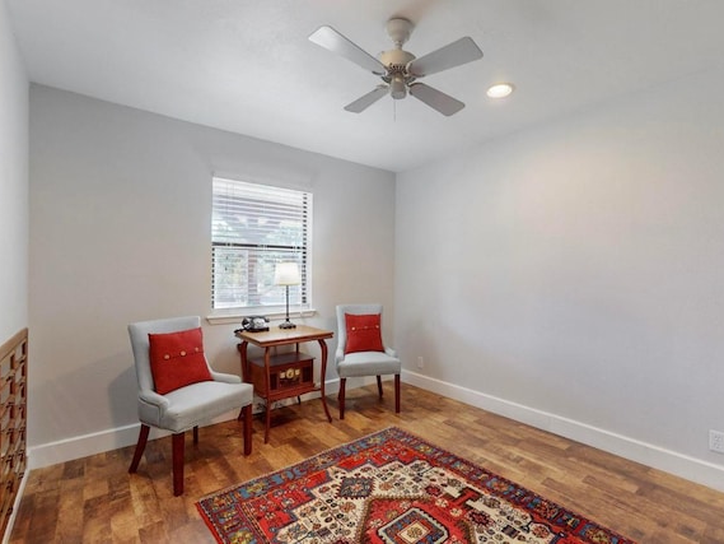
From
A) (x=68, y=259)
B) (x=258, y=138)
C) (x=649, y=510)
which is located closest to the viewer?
(x=649, y=510)

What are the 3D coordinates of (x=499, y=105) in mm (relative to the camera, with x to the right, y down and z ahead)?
(1045, -1268, 2740)

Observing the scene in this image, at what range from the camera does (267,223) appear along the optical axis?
353 centimetres

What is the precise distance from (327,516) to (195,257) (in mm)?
2211

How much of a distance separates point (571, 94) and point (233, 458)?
3524mm

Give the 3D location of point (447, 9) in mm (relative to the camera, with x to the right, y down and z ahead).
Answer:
(412, -1267, 1740)

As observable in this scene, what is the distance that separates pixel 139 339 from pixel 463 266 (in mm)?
2892

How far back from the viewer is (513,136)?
3.26 m

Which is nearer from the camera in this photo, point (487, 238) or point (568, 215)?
point (568, 215)

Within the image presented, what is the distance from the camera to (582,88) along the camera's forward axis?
248 cm

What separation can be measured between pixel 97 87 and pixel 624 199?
3782 mm

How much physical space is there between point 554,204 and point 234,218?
2.79 meters

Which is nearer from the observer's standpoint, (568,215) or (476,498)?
(476,498)

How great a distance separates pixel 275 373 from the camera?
119 inches

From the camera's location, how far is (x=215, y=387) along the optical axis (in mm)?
2450

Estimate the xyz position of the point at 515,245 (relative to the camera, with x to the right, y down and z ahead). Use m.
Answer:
(1.39, -0.24, 3.26)

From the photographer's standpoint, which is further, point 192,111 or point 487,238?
point 487,238

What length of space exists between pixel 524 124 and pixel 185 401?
335 centimetres

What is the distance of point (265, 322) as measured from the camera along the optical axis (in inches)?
127

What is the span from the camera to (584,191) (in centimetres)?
280

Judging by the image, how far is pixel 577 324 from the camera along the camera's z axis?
285 centimetres

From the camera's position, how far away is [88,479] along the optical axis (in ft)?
7.48

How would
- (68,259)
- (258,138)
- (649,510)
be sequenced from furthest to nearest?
(258,138)
(68,259)
(649,510)
